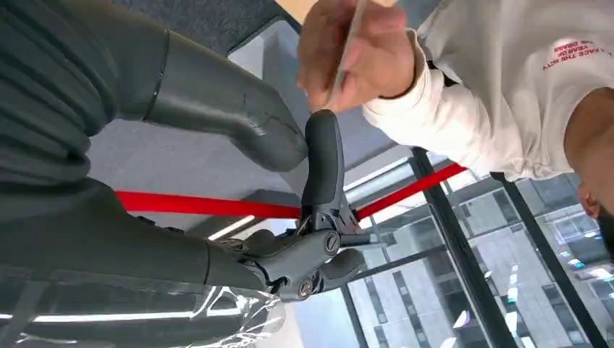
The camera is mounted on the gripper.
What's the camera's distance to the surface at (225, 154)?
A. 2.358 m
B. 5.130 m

A. 2.358 m

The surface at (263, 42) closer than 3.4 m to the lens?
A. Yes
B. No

A. Yes

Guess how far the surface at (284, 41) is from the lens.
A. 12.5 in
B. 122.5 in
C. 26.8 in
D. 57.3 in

D. 57.3 in

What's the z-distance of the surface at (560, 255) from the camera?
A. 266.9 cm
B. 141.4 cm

A. 266.9 cm

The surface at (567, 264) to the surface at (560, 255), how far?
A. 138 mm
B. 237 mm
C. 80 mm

C. 80 mm

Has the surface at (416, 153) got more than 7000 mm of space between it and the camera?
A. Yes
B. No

B. No

